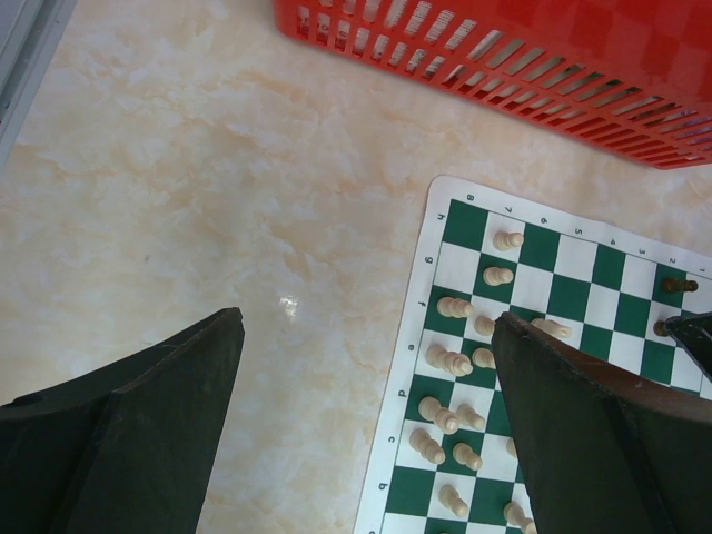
Input: Which side edge of the image is the board seen at (x=586, y=275) not close to, left or right?
Output: left
Input: Which direction, left or right, would the dark pawn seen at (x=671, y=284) travel in this view if relocated to the gripper's other side?
Output: left
Input: Suppose someone rolled the cream turned chessmen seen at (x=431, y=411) directly at the dark pawn. Would it head toward the left or right of the photo?
Output: right
